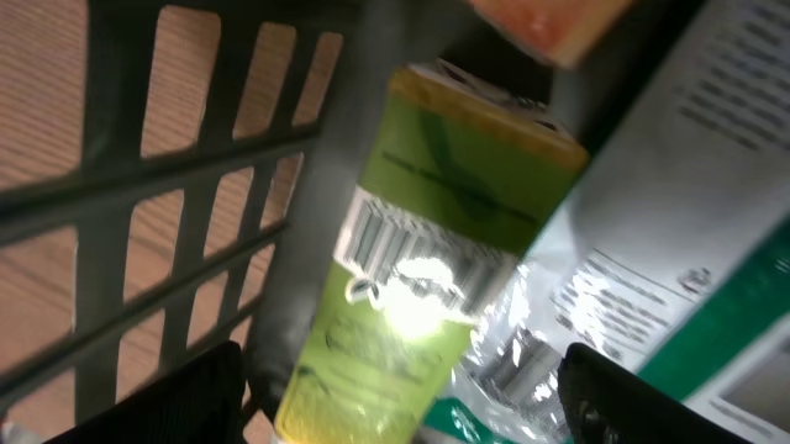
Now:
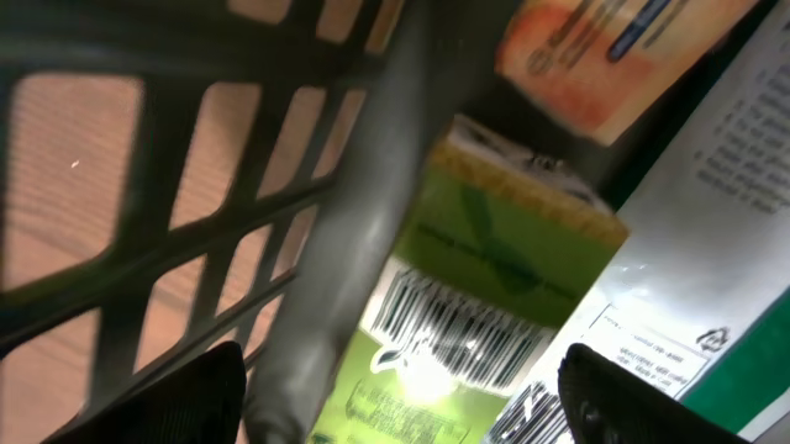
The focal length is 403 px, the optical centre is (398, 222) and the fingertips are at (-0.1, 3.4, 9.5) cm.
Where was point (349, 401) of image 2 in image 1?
[328, 331]
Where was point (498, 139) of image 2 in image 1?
[475, 81]
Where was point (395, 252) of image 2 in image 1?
[361, 182]
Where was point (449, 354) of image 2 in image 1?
[416, 282]
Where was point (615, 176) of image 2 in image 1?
[596, 119]
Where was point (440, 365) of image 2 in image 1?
[408, 294]
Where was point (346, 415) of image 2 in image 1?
[326, 345]
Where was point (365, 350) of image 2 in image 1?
[340, 281]
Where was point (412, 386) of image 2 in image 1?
[384, 315]
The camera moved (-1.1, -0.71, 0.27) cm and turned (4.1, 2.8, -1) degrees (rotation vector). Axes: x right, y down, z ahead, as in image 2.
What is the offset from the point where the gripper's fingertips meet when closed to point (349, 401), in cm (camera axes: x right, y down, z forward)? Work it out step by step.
In image 1: (328, 331)
Lens distortion: small
With the camera's turn undone = (328, 331) rotated by (-4.1, -2.8, 1) degrees = (303, 362)
Disparity in x = 303 - 349 = -46 px
Pixels from centre = 303 - 398 = -95 px
Depth = (focal length × move right - pixels from centre × move ahead) / disparity = (403 × (-1.1) - (-95) × 0.27) / (-46) = (-443.3 - (-25.65)) / (-46) = -417.65 / (-46) = 9.1 cm
Right of the camera = (x - centre x) × depth / focal length = (349 - 398) × 9.1 / 403 = -1.1 cm
Down from the camera = (y - centre y) × depth / focal length = (401 - 222) × 9.1 / 403 = 4.0 cm
Offset = (right, down, depth) - fingertips = (-1.1, 4.0, 9.1) - (-0.1, 3.4, 9.5) = (-1.0, 0.6, -0.4) cm
Between the fingers? yes
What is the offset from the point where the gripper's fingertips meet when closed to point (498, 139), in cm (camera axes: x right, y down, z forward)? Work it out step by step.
In image 1: (475, 81)
Lens distortion: small
With the camera's turn undone = (475, 81) rotated by (-4.1, -2.8, 1) degrees = (455, 115)
Disparity in x = 455 - 498 = -43 px
Pixels from centre = 455 - 398 = 57 px
Depth = (focal length × move right - pixels from centre × move ahead) / disparity = (403 × (-1.1) - 57 × 0.27) / (-43) = (-443.3 - 15.39) / (-43) = -458.69 / (-43) = 10.7 cm
Right of the camera = (x - centre x) × depth / focal length = (498 - 398) × 10.7 / 403 = 2.7 cm
Down from the camera = (y - centre y) × depth / focal length = (139 - 222) × 10.7 / 403 = -2.2 cm
Offset = (right, down, depth) - fingertips = (2.7, -2.2, 10.7) - (-0.1, 3.4, 9.5) = (2.8, -5.6, 1.2) cm
Between the fingers? no
